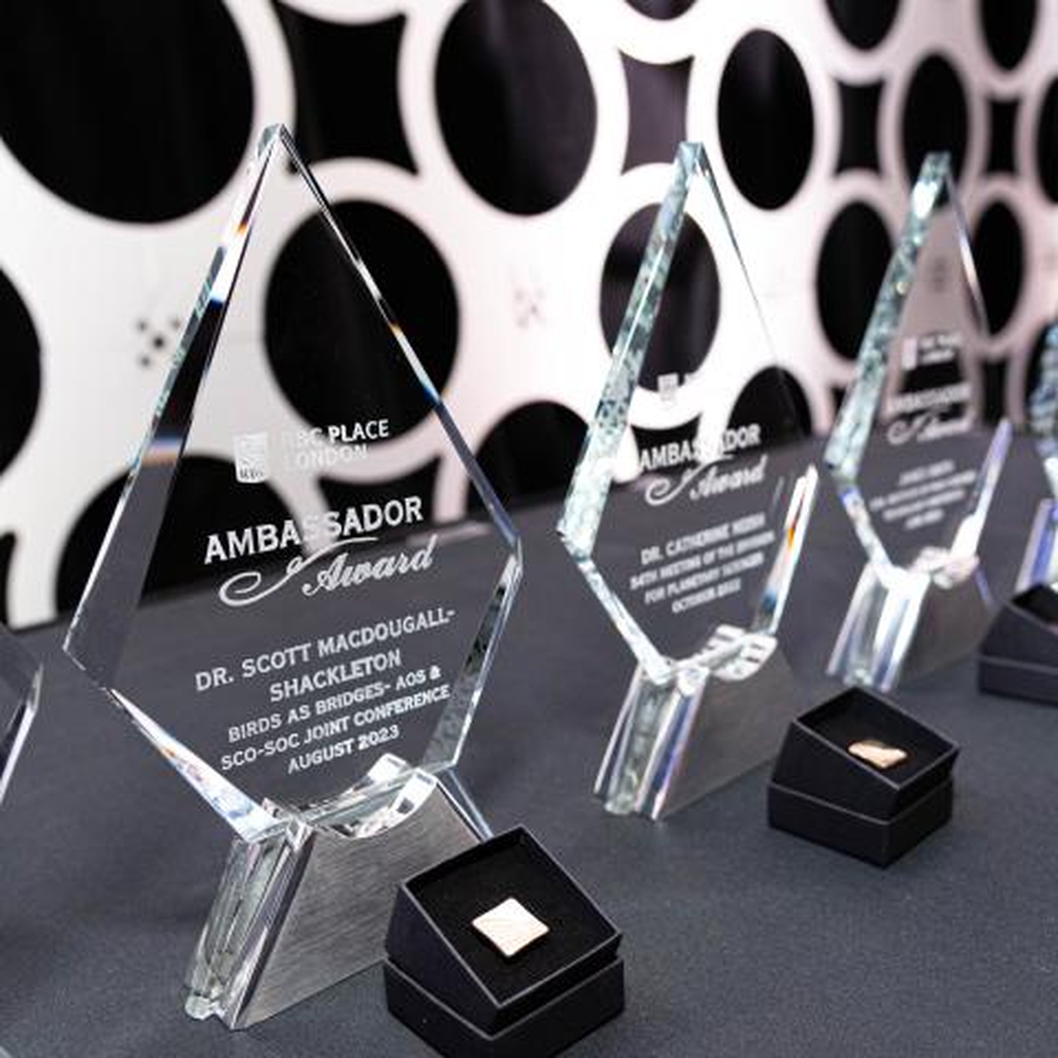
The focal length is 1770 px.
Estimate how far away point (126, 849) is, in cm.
59.6
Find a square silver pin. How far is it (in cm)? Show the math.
Location: (510, 929)
Opposite edges: (472, 922), (547, 933)
Size in pixels = √((547 - 472)² + (933 - 922)²) = 76 px
True size ≈ 2.0 cm
Distance = focal length · true size / size in pixels = 1770 · 2.0 / 76 = 46.6 cm
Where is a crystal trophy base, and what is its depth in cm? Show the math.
Location: (320, 893)
Opposite edges: (188, 1012), (457, 783)
Size in pixels = √((457 - 188)² + (1012 - 783)²) = 353 px
True size ≈ 10.1 cm
Distance = focal length · true size / size in pixels = 1770 · 10.1 / 353 = 50.6 cm
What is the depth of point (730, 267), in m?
0.605
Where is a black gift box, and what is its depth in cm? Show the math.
Location: (860, 785)
Opposite edges: (774, 770), (951, 787)
Size in pixels = √((951 - 774)² + (787 - 770)²) = 178 px
True size ≈ 5.6 cm
Distance = focal length · true size / size in pixels = 1770 · 5.6 / 178 = 55.7 cm
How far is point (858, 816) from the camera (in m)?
0.549
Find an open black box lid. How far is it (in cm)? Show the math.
Location: (470, 957)
Opposite edges: (389, 933), (618, 931)
Size in pixels = √((618 - 389)² + (933 - 931)²) = 229 px
True size ≈ 6.1 cm
Distance = focal length · true size / size in pixels = 1770 · 6.1 / 229 = 47.1 cm
